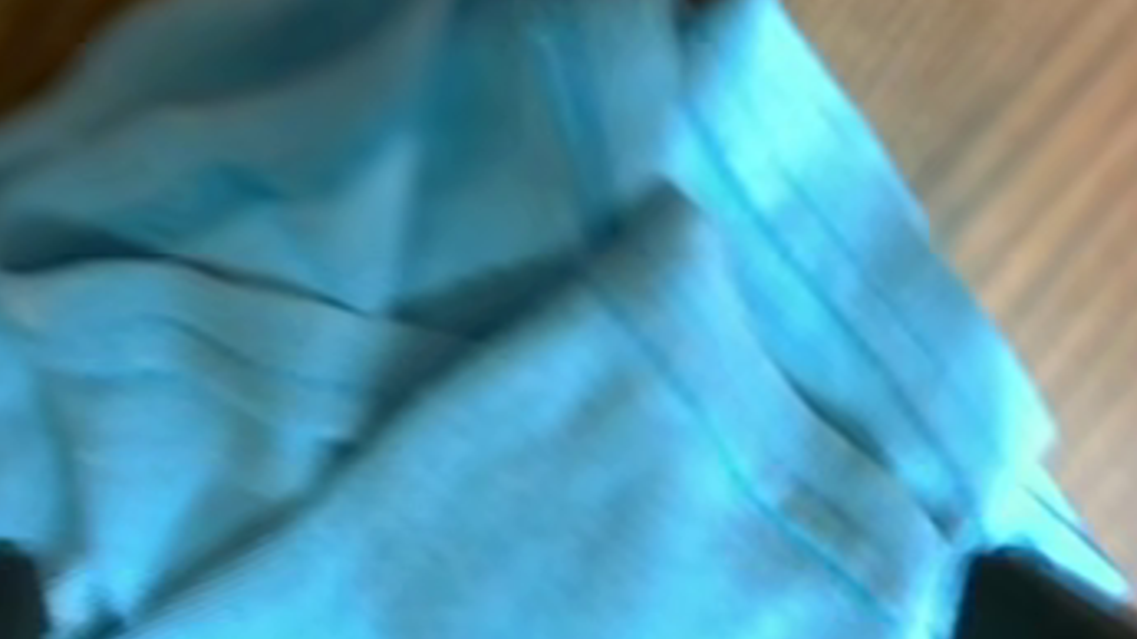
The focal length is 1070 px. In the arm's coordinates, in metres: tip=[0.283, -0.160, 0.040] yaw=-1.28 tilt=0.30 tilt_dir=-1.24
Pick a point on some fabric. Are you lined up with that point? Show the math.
Fabric: pixel (446, 350)
Spot straight below the gripper: (404, 378)
Offset right in the picture ≈ 0.005 m
Offset up in the picture ≈ 0.003 m
Picture right, in the arm's axes = (cos(yaw), sin(yaw)) = (cos(-1.28), sin(-1.28)) = (0.287, -0.958)
Picture up, in the arm's axes = (-sin(yaw), cos(yaw)) = (0.958, 0.287)
Move = offset right × picture right + offset up × picture up = 0.005 × (0.287, -0.958) + 0.003 × (0.958, 0.287) = (0.004, -0.004) m
Target = tip + move = (0.283, -0.160) + (0.004, -0.004) = (0.287, -0.164) m
Length of the move = √(0.004² + (-0.004)²) = 0.006 m
Lined up (within 0.02 m)? 0.006 < 0.02, so yes
